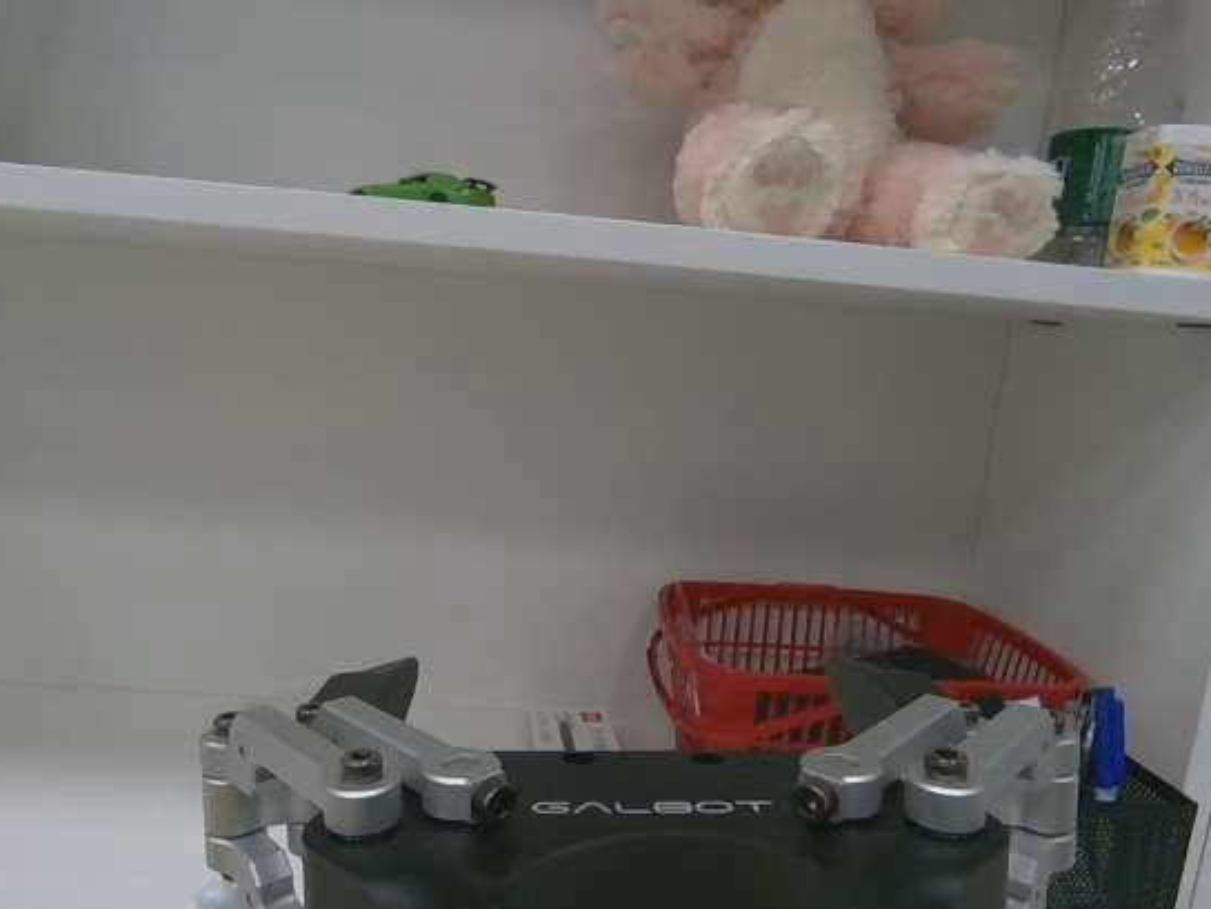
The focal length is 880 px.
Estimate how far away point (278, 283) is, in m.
0.61
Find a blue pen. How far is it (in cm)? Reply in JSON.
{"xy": [1107, 741], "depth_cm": 44.4}
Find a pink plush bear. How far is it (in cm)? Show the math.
Position in the image: (821, 85)
Edge pixels: (641, 92), (1012, 92)
Size in pixels = 1012 - 641 = 371 px
Physical size ≈ 22.0 cm
Depth = focal length · physical size / size in pixels = 880 · 22.0 / 371 = 52.2 cm
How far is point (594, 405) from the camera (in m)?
0.64
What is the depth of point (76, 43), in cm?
57.5
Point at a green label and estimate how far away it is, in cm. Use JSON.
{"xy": [1083, 176], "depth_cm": 49.2}
